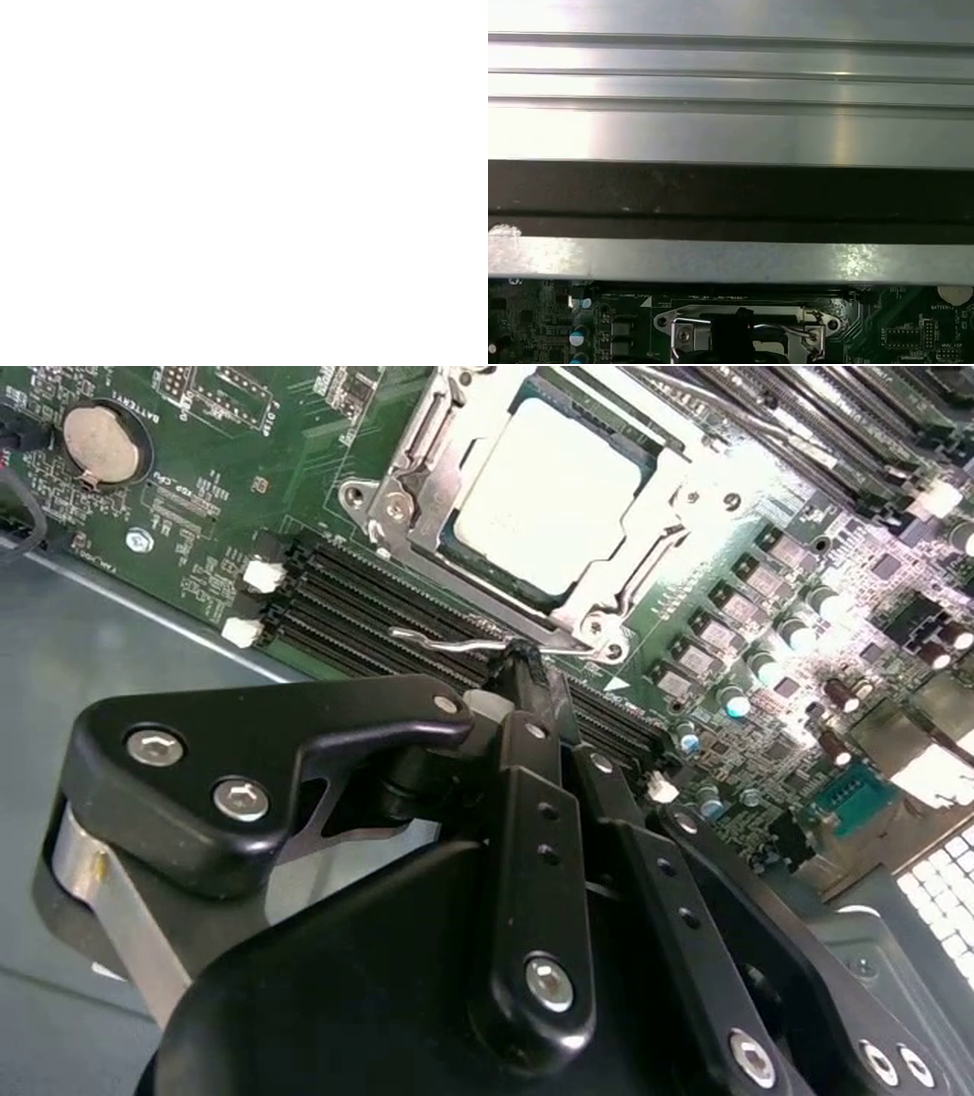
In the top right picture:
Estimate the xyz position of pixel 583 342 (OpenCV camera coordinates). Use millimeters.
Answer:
(-82, 89, 199)

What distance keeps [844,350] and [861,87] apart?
0.161 metres

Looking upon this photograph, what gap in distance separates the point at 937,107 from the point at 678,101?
0.546 feet

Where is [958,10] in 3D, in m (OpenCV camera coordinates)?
(0.143, -0.109, 0.244)

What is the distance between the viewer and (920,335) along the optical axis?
0.215m

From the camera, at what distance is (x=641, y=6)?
0.230m

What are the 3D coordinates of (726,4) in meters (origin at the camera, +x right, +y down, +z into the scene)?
(-0.003, -0.113, 0.237)

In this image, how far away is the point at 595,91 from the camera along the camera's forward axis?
23.3 centimetres

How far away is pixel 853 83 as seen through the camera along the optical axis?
0.245 metres

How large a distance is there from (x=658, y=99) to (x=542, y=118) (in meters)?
0.076

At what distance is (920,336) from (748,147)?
0.486 feet

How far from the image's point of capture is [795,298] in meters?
0.205

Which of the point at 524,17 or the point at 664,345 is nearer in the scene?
the point at 664,345

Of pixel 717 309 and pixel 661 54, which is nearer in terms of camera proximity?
pixel 717 309

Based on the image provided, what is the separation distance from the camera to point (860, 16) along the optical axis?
243 millimetres

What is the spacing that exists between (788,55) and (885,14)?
66 millimetres

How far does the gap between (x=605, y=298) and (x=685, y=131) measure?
11.2cm

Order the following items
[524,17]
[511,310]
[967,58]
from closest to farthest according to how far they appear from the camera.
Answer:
[511,310] → [524,17] → [967,58]

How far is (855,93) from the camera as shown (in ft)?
0.800

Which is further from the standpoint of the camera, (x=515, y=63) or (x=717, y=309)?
(x=515, y=63)

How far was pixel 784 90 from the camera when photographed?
242 mm

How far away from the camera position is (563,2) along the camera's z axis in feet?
0.748

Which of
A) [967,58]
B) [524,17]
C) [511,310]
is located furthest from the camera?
[967,58]
